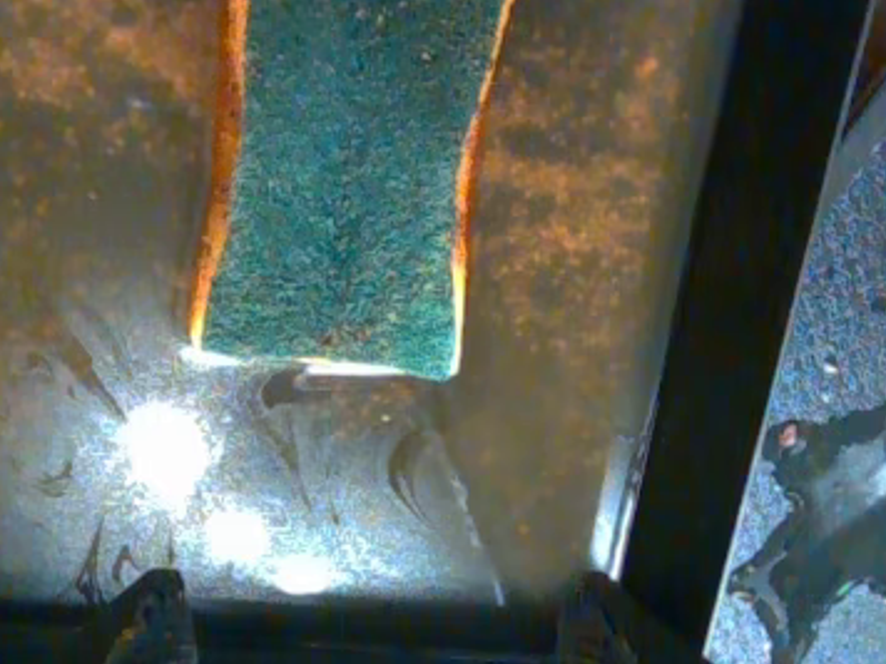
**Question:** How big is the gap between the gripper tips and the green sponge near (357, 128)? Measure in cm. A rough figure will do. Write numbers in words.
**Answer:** nine centimetres

